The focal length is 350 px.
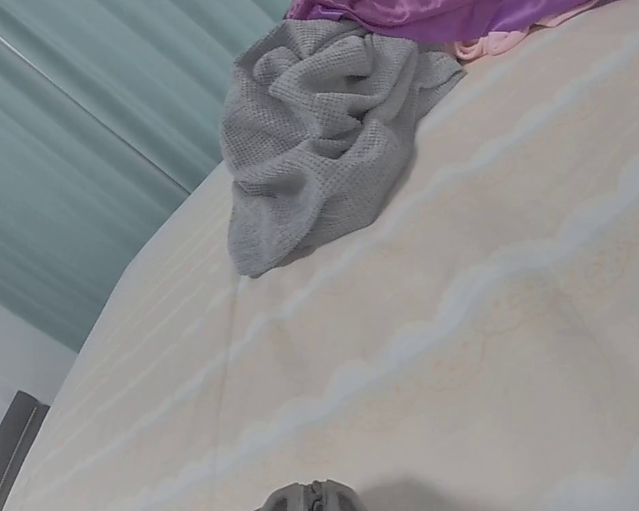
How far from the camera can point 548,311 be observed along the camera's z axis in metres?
0.10

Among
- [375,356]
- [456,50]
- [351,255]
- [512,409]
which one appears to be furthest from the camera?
[456,50]

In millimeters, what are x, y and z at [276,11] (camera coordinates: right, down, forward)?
(-148, -900, 1178)

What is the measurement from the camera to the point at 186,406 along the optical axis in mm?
215

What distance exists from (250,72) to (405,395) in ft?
0.76

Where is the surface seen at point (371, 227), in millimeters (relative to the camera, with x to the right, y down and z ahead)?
(29, -16, 199)

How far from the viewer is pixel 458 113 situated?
22.0cm

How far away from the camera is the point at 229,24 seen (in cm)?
119.4

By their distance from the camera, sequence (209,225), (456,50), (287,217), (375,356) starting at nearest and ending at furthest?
(375,356) < (287,217) < (456,50) < (209,225)

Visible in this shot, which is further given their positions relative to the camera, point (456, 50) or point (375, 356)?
point (456, 50)

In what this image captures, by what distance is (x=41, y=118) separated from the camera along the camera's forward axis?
1298 millimetres

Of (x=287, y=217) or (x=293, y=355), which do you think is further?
(x=287, y=217)

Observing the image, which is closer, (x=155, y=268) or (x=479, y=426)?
(x=479, y=426)

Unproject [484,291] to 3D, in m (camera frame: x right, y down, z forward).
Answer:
(0.058, 0.012, 0.118)

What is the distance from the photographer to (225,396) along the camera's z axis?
19.0 centimetres

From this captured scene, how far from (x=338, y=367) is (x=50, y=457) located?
0.64m

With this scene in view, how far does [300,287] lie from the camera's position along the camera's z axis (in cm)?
21.0

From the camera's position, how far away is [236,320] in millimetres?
245

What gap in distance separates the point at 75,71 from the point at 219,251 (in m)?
1.42

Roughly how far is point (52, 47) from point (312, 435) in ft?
5.79

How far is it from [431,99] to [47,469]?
2.376 ft

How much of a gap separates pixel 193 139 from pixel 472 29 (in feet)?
4.58

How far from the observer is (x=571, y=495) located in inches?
2.34
